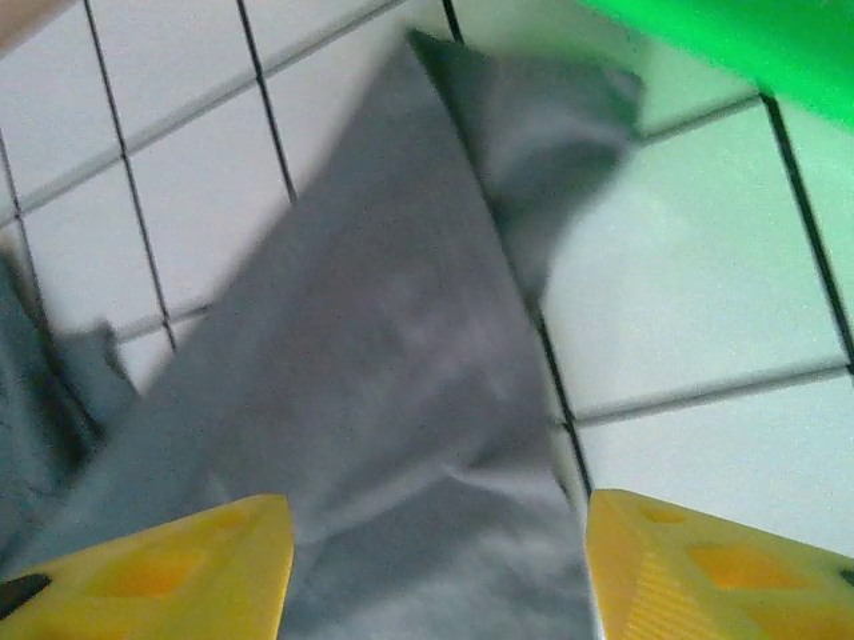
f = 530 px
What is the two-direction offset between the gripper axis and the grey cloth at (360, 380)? 1.3 in to the left, then 2.5 in down
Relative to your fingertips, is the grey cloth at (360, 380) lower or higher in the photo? higher
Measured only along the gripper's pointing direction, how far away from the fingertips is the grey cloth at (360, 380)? 5.7 in
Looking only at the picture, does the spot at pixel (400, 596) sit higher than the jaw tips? no
